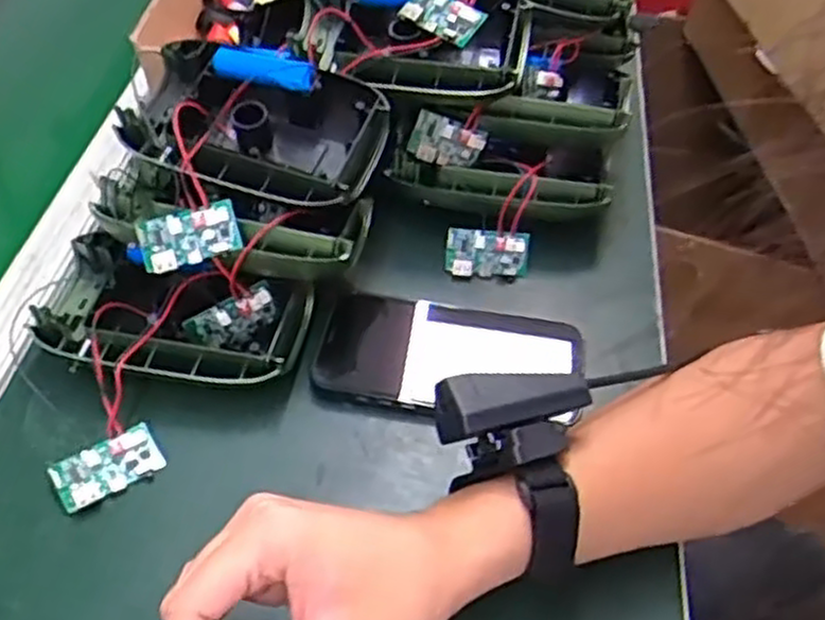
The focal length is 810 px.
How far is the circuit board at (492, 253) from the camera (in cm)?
54.9
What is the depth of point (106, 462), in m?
0.442
